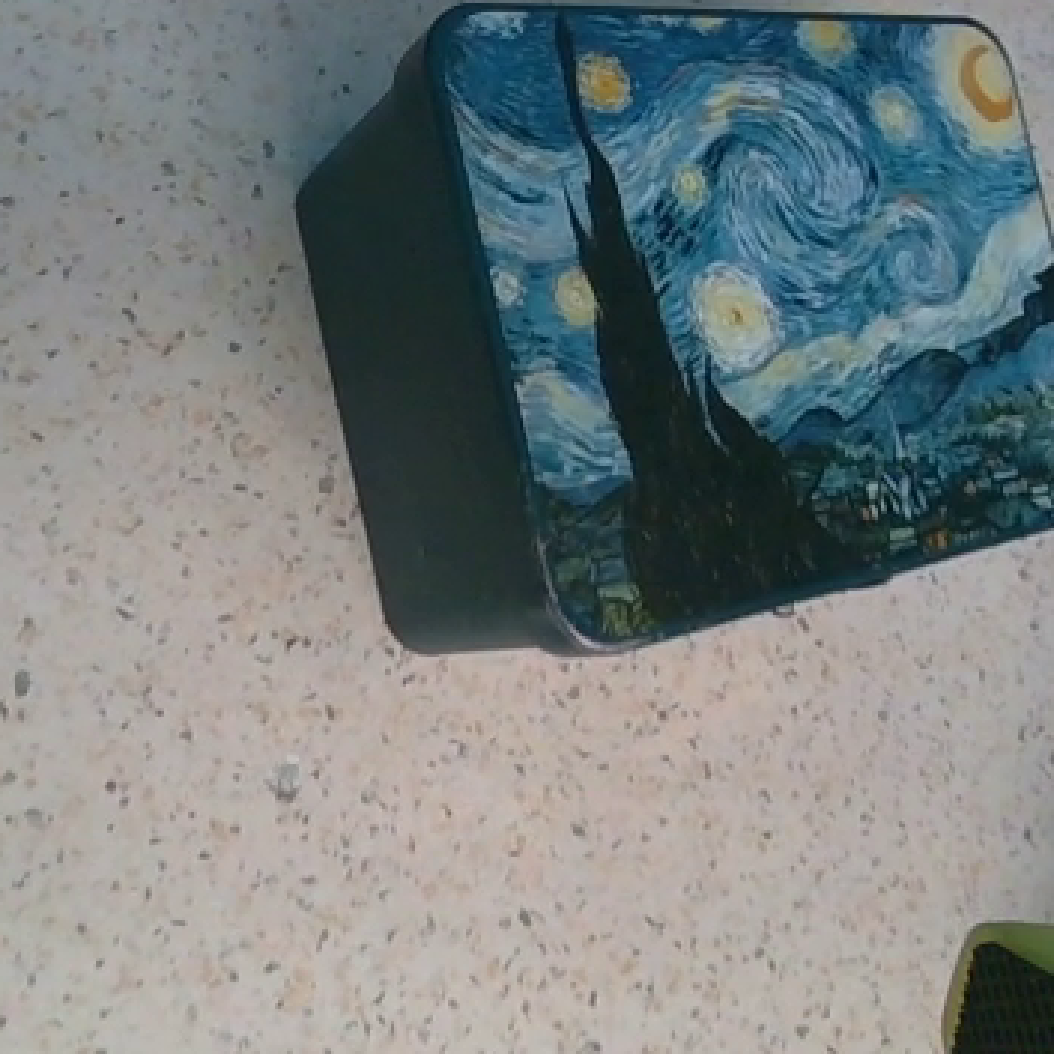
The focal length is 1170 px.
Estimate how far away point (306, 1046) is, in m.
0.262
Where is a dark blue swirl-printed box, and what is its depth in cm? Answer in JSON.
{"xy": [697, 320], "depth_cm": 23.8}
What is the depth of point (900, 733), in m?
0.351
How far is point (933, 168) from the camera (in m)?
0.275
